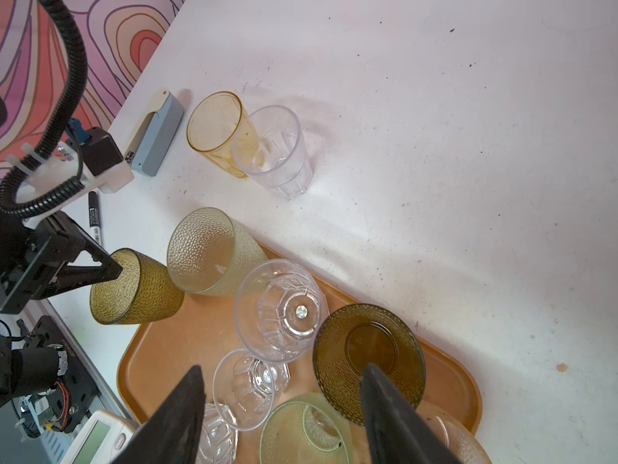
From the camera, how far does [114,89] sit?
0.56 m

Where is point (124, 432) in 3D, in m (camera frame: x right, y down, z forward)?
(-0.234, 0.239, 0.303)

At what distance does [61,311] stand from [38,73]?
1.424 feet

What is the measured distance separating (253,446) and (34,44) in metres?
0.73

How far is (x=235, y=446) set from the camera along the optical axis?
0.29 meters

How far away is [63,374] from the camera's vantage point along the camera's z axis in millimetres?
366

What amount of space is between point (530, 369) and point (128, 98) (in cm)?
77.1

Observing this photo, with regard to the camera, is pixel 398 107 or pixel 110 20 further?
pixel 110 20

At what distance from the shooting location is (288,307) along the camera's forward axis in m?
0.31

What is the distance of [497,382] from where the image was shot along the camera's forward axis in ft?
0.83

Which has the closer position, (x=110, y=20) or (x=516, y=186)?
(x=516, y=186)

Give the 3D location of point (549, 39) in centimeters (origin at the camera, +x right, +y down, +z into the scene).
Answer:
(26.7, -20.2, 32.7)

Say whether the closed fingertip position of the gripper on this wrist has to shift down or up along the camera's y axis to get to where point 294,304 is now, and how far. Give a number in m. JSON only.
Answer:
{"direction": "down", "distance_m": 0.031}

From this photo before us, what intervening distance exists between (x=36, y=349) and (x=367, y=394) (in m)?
0.52

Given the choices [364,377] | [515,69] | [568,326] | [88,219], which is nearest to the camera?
[364,377]

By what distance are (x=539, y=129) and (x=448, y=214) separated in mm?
122

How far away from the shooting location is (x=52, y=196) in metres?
0.15

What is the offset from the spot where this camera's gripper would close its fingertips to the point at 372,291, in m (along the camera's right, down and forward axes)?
(0.081, 0.012, 0.206)

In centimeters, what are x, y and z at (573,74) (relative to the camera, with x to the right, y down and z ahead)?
(27.5, -15.5, 31.0)

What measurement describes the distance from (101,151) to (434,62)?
0.40m

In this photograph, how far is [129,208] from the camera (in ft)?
1.45

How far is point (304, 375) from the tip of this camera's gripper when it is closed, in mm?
219

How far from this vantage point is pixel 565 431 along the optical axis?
0.771 ft

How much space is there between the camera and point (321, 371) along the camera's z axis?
198 millimetres

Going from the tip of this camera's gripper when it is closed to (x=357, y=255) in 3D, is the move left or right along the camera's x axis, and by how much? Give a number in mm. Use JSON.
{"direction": "right", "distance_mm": 68}

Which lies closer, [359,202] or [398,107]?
[359,202]

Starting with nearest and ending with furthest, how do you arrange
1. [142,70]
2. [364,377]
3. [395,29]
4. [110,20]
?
[364,377] < [395,29] < [110,20] < [142,70]
